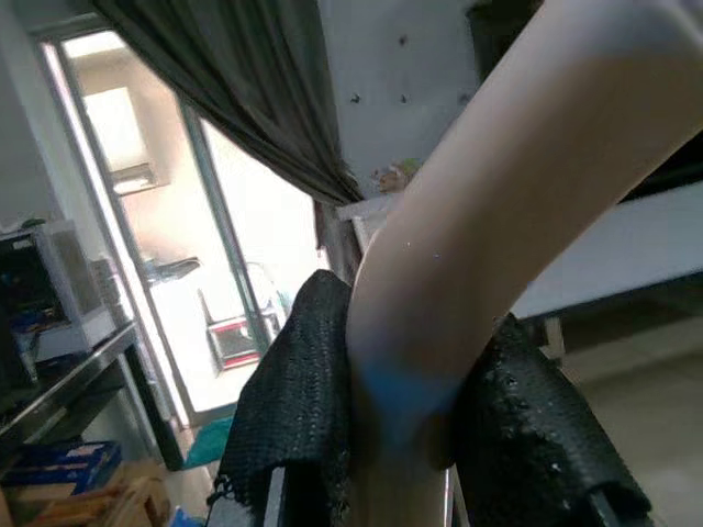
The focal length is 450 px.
camera-to-point at x=155, y=503 distance: 102.2 cm
the point at x=331, y=327 range from camera: 6.8 cm
sensor-to-point at x=395, y=385 distance: 6.5 cm
estimated 3D distance, the point at x=534, y=139 to the point at x=469, y=284: 2.0 cm
depth at the point at x=469, y=284: 6.0 cm
lens-to-point at x=536, y=351 distance: 6.7 cm
the point at x=534, y=139 distance from viewpoint: 5.6 cm
